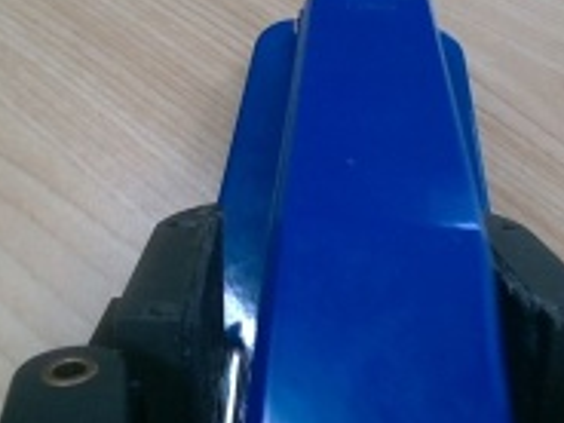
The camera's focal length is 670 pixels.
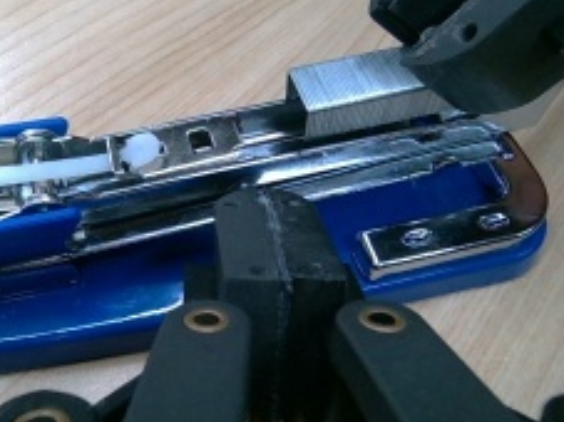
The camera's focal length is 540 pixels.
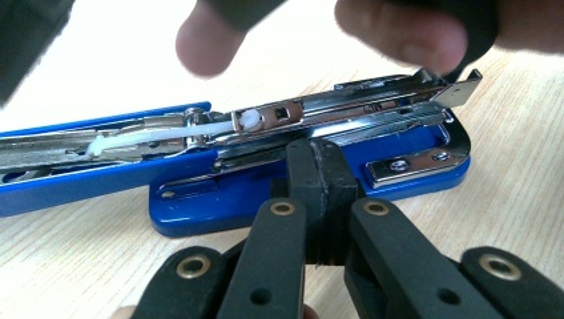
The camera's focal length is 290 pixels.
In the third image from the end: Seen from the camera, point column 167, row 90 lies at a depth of 6.3 in.
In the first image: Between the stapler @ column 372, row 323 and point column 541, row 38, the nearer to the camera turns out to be the stapler @ column 372, row 323.
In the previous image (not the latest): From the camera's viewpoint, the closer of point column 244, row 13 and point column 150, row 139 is point column 150, row 139.
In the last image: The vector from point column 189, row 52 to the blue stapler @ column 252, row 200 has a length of 2.3 in.
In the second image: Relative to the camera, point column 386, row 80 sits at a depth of 4.2 in.
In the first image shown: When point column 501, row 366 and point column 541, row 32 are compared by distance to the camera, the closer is point column 501, row 366.
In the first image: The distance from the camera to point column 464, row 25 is 6.8 in.
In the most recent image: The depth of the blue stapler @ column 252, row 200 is 4.3 in.
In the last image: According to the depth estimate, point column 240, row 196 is 4.3 in from the camera.
